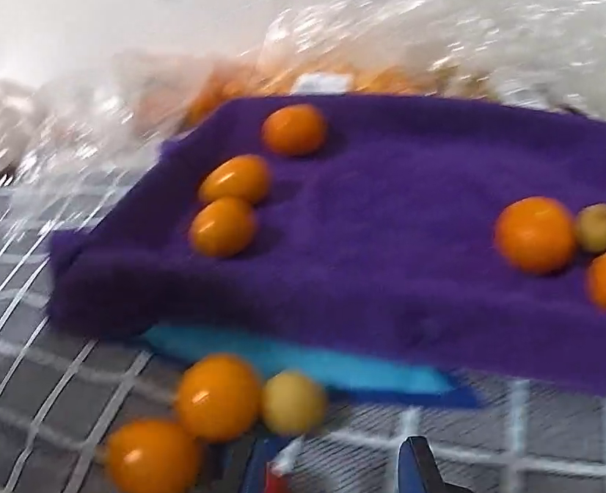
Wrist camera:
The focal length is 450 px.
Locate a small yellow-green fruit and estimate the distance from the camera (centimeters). (599, 227), 19.8 cm
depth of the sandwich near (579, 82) This image doesn't seem to have a sandwich in it.
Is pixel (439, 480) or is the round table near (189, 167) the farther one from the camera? I don't see the round table anywhere in the frame.
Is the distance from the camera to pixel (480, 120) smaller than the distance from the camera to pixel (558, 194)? nope
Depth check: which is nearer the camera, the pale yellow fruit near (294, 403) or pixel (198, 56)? the pale yellow fruit near (294, 403)
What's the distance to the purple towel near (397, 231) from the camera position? approx. 24.5 cm
